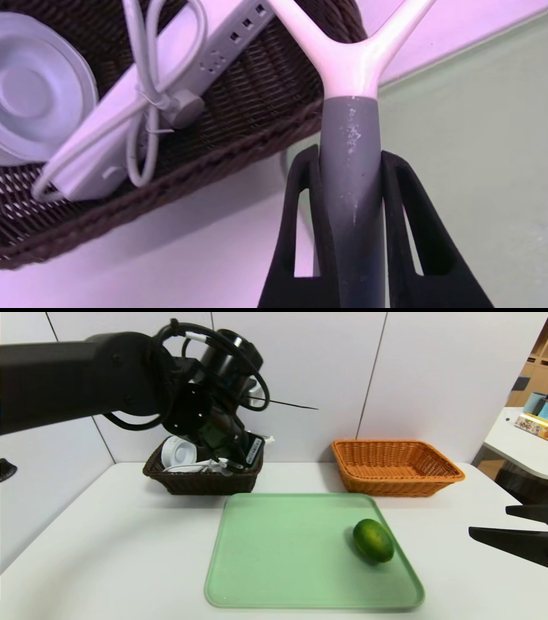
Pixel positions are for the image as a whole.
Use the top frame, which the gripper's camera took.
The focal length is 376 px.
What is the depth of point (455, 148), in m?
0.292
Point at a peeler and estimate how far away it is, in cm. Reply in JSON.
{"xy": [352, 138], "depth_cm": 11.8}
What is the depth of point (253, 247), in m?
0.321
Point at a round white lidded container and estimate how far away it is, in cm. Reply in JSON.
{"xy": [16, 89], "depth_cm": 25.5}
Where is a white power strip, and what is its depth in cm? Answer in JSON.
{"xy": [184, 74], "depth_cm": 25.8}
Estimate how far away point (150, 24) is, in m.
0.237
